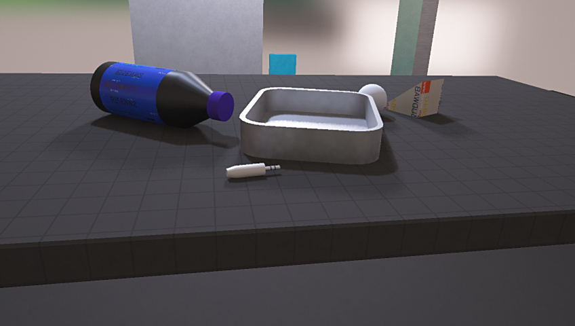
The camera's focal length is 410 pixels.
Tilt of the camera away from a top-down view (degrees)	68
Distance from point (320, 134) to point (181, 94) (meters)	0.153
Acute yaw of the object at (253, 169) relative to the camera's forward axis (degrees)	69
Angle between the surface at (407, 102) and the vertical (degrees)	0
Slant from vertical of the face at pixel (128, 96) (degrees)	5
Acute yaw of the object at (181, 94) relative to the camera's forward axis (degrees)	64
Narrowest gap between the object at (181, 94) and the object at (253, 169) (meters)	0.097
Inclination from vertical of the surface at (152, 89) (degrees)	26
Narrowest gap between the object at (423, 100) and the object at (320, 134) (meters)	0.066
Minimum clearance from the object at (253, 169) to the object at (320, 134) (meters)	0.030
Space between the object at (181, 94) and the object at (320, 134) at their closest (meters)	0.016
